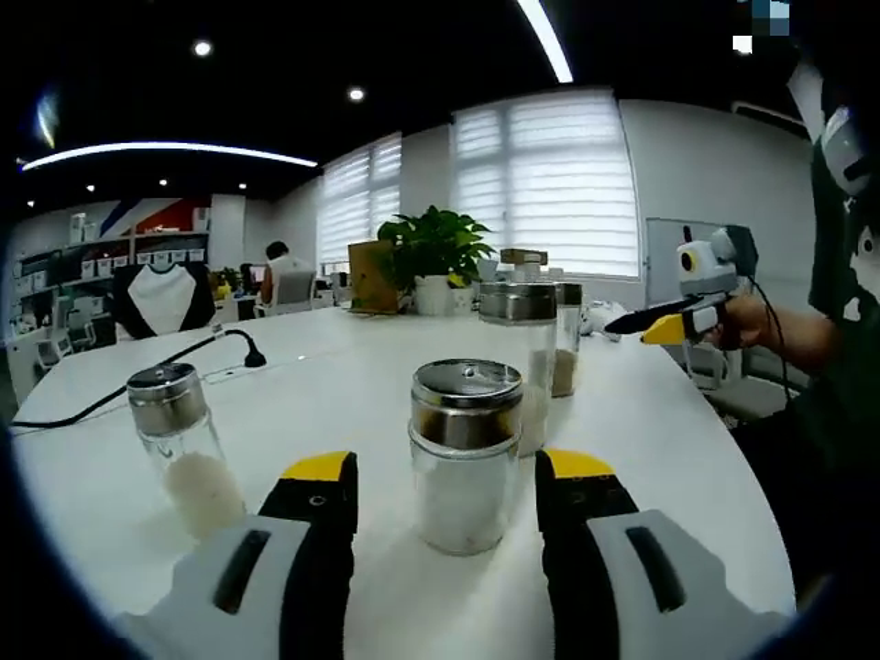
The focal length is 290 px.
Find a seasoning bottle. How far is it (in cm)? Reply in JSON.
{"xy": [517, 310], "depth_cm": 17.3}
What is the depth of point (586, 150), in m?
1.918
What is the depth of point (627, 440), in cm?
19.2
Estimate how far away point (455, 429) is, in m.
0.095
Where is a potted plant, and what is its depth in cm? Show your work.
Pixel: (437, 244)
Endpoints: (399, 289), (457, 214)
Apparent size = sqrt((457 - 399)**2 + (289 - 214)**2) = 95 px
True size ~ 30.3 cm
Distance from the camera = focal length * true size / apparent size = 290 * 30.3 / 95 = 92.5 cm
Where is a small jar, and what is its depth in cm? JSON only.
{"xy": [465, 399], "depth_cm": 9.4}
